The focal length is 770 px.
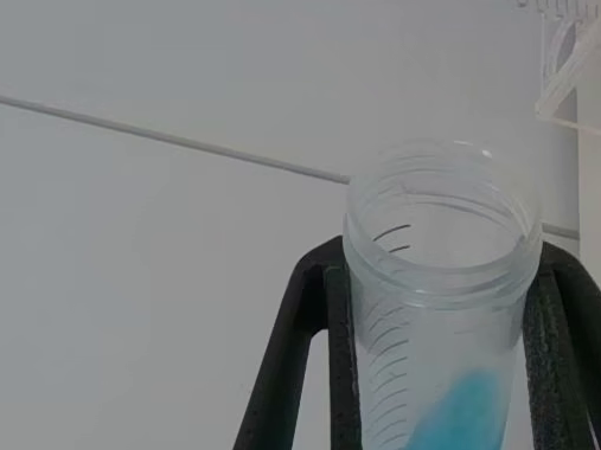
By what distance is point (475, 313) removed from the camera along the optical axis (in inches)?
4.46

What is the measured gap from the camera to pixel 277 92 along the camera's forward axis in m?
0.48

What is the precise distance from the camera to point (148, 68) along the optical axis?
1.548 feet

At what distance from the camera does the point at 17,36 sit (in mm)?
468

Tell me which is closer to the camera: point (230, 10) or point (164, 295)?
point (164, 295)

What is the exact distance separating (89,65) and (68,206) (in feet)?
0.30

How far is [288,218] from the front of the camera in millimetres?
440

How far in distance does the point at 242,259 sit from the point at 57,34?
177 millimetres

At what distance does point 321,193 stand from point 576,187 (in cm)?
16.9

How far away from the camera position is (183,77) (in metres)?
0.47

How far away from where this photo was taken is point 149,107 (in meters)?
0.46

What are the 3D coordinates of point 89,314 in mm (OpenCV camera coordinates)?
(-106, 46, 398)

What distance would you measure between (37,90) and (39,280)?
0.12 meters

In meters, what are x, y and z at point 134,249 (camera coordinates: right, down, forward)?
(-0.087, 0.014, 0.419)

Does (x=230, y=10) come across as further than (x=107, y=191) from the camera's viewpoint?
Yes

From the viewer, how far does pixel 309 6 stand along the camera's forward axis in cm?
51.0

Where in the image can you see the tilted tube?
[433,392]

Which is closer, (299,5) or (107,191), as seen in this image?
(107,191)
